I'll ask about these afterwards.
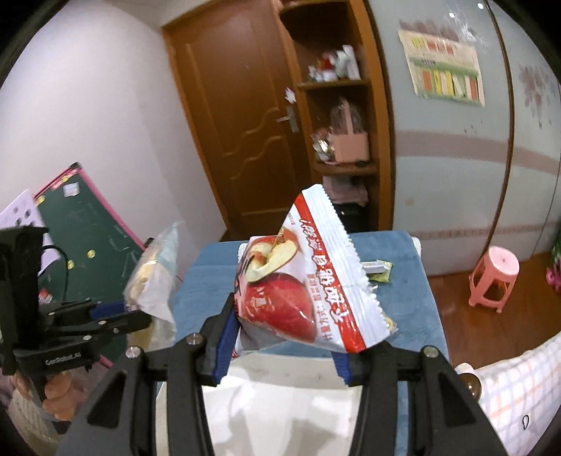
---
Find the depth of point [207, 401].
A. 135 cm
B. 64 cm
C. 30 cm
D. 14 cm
C
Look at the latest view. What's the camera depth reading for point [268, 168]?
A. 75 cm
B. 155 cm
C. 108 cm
B
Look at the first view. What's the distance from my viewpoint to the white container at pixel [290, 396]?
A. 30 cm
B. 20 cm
A
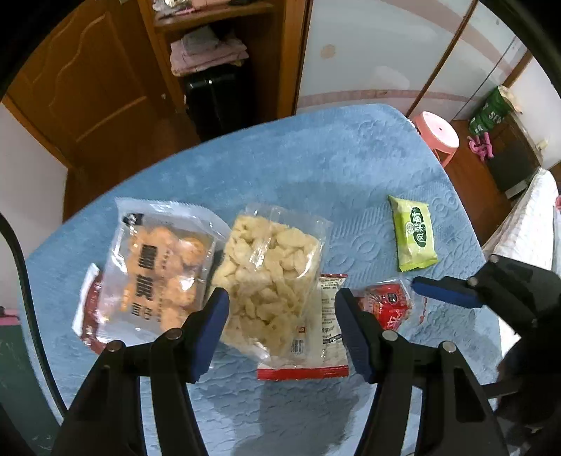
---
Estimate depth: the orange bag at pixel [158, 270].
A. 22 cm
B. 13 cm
B
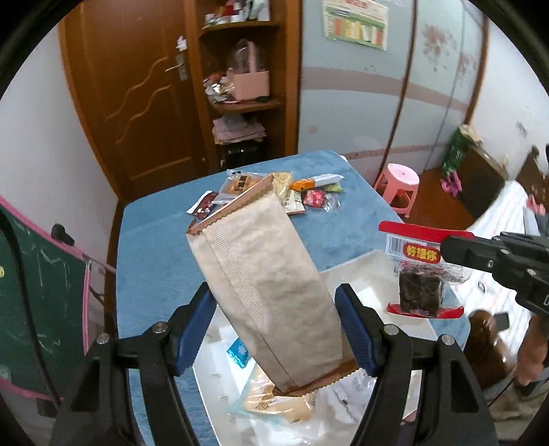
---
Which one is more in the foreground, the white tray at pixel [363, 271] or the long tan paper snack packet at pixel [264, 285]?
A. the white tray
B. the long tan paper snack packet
B
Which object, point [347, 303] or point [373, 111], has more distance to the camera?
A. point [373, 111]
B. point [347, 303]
A
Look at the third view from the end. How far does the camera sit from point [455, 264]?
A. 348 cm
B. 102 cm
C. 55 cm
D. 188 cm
B
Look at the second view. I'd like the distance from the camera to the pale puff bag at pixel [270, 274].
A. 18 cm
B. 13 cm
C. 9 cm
B
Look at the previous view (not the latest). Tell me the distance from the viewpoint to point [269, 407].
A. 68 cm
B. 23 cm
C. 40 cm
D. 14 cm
D
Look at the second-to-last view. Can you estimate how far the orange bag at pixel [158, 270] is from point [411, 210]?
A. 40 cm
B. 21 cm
B
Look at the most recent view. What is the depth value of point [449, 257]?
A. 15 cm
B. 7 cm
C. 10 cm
C
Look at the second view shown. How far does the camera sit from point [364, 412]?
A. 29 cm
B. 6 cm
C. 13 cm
C
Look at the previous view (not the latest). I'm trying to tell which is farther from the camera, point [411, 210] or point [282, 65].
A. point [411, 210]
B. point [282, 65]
B
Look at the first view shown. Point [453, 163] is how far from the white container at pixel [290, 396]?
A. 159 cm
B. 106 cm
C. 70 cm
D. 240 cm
B
